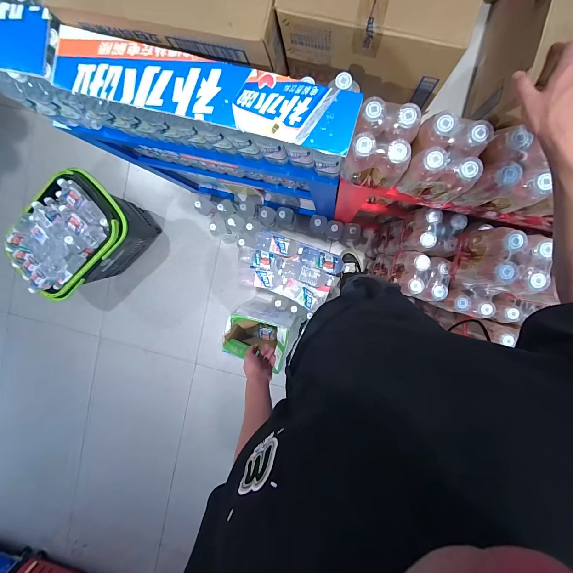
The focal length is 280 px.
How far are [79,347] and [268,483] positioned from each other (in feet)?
6.153

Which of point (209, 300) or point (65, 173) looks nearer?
point (65, 173)

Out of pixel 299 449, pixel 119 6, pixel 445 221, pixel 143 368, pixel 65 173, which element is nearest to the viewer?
pixel 299 449

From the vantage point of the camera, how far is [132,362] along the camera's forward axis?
69.03 inches

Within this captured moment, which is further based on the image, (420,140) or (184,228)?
(184,228)

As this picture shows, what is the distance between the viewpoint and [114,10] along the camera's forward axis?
487mm

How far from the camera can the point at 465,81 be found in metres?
0.622

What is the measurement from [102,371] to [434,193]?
1.955m

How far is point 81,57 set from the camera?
53.7cm

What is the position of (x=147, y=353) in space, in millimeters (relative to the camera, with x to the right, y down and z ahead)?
(-822, 393, 1739)

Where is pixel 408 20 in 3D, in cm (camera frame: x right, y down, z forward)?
(19.4, -42.2, 42.2)

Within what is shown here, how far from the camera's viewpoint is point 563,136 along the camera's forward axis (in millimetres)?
355

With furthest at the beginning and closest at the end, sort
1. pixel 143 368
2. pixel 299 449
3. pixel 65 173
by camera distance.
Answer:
pixel 143 368
pixel 65 173
pixel 299 449

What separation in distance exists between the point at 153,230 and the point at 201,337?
635 millimetres

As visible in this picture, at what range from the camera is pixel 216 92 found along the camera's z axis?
51.7 centimetres

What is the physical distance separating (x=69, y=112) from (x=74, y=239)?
612 mm

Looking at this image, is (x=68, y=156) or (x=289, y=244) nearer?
(x=289, y=244)

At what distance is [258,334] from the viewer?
149.0cm

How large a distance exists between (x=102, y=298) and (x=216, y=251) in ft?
2.345

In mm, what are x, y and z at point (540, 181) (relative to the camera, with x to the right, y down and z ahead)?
(449, -186, 467)

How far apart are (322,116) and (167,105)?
0.969 ft

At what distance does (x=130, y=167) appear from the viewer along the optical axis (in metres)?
1.533

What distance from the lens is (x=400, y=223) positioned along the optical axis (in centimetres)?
90.6
